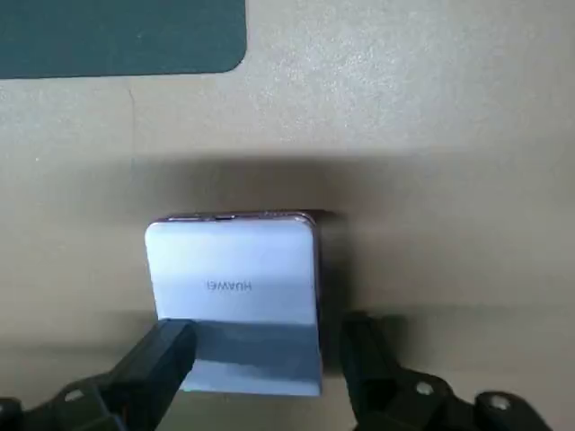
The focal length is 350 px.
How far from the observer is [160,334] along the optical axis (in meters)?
0.129

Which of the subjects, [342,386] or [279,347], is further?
[342,386]

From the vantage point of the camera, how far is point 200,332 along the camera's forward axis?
150 millimetres

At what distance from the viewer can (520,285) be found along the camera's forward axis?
15.4cm

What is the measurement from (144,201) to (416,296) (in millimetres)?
132

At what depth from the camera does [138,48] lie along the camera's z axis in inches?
5.61

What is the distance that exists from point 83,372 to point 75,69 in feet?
0.498

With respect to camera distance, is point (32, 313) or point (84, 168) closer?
point (84, 168)

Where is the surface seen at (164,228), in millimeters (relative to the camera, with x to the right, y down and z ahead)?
(-51, 4, 142)

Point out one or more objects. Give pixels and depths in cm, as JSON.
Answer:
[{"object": "phone", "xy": [233, 288], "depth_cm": 14.3}]

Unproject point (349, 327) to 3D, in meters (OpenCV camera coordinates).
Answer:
(0.023, 0.042, 0.135)

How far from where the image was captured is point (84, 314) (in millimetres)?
175

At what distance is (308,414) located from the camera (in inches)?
7.07

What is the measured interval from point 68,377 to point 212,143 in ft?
0.495

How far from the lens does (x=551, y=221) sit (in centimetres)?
14.6

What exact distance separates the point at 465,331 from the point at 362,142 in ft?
0.331

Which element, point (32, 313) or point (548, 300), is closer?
point (548, 300)

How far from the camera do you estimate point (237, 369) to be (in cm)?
15.3
